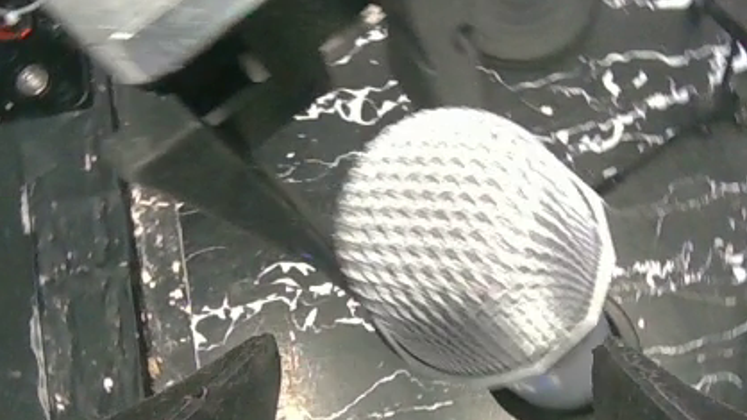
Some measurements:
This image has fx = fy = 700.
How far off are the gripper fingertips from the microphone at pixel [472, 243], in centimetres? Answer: 3.8 cm
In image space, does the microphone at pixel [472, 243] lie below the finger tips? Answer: no
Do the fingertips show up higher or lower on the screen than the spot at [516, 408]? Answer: higher
